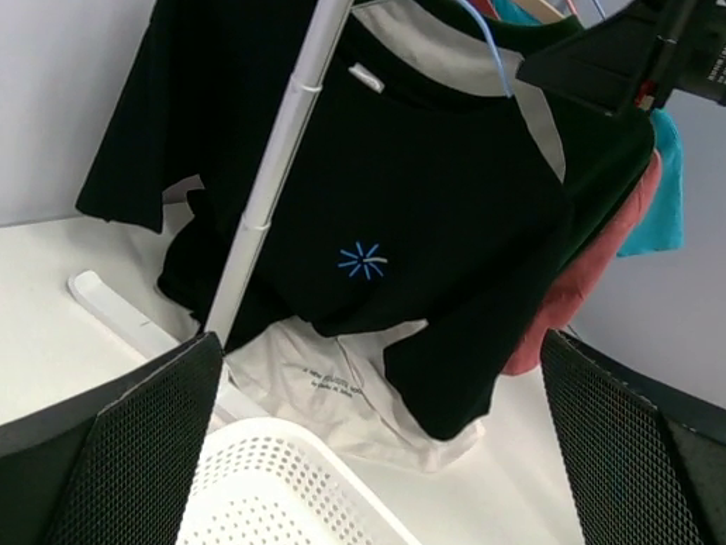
When you look at this picture and think about how far things are from the camera, which would you say is nearer, the spot at pixel (24, 511) or the spot at pixel (640, 158)?
1) the spot at pixel (24, 511)
2) the spot at pixel (640, 158)
Answer: 1
Determine whether the spot at pixel (62, 318) or the spot at pixel (224, 538) is closer to the camera.
1) the spot at pixel (224, 538)
2) the spot at pixel (62, 318)
Answer: 1
So how far away from us is the spot at pixel (384, 34) in this picture?
1) 37.6 in
2) 65.1 in
3) 12.5 in
4) 21.7 in
Answer: 4
How far away does the spot at pixel (633, 180) sit from the point where this was shot?
1) 20.2 in
2) 10.2 in
Answer: 1
How far off is the spot at pixel (269, 65) from whoever took this picture?
1) 19.3 in
2) 13.1 in
Answer: 1
